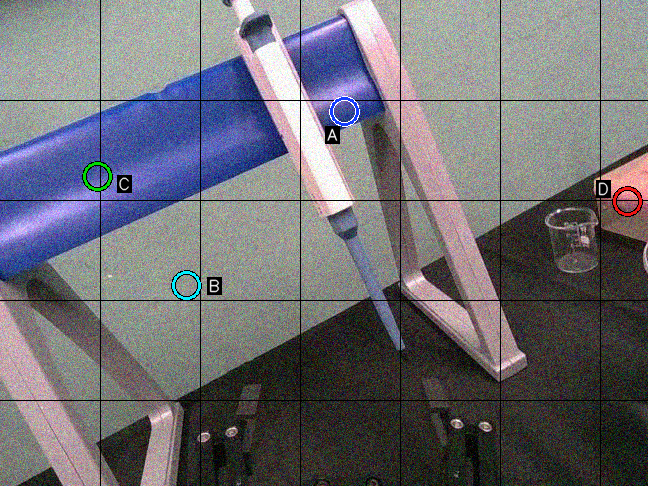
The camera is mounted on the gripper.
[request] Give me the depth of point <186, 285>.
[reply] I'd estimate 0.663 meters.
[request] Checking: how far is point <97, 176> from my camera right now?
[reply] Somewhere near 0.252 meters.
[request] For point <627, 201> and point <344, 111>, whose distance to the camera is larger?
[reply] Point <627, 201> is the farther one.
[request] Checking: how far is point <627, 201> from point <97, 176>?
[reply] I get 0.385 meters.
